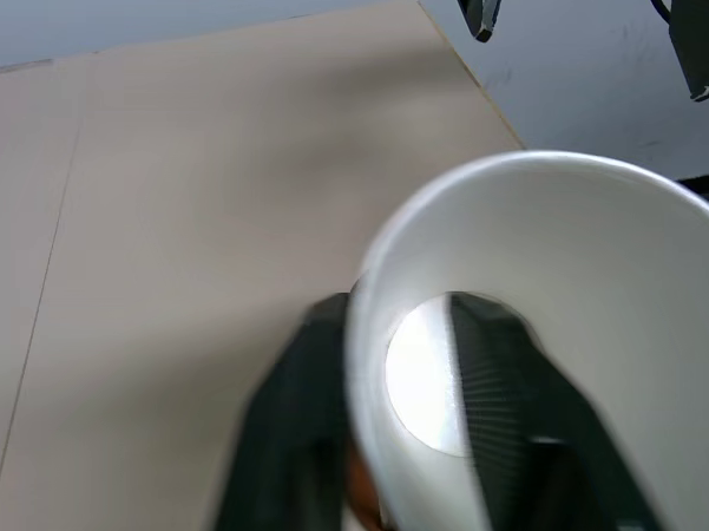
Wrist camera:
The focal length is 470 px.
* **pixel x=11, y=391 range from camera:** 29.2 centimetres
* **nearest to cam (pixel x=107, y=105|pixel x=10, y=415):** pixel x=10, y=415
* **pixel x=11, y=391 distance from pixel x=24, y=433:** 3.4 centimetres
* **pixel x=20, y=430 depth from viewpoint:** 27.6 centimetres
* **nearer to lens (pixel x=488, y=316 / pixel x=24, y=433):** pixel x=488, y=316
